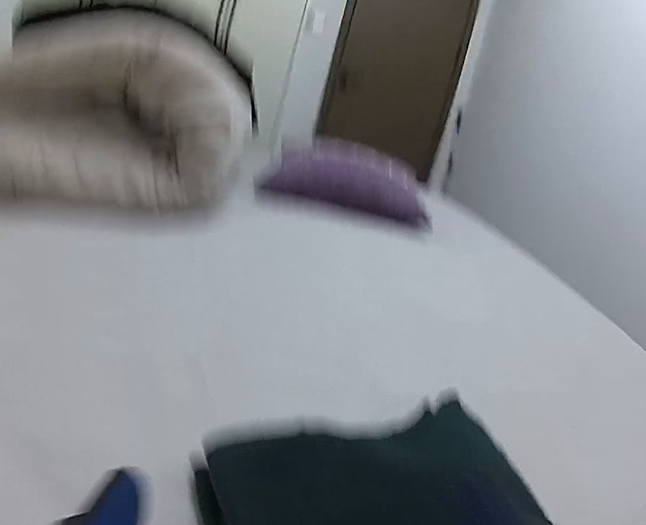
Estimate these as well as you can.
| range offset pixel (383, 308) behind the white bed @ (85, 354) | 0.285 metres |
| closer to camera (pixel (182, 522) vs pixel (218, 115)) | pixel (182, 522) |
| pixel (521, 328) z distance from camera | 0.753 metres |
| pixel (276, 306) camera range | 0.574 metres |
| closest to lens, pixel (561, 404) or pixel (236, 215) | pixel (561, 404) |
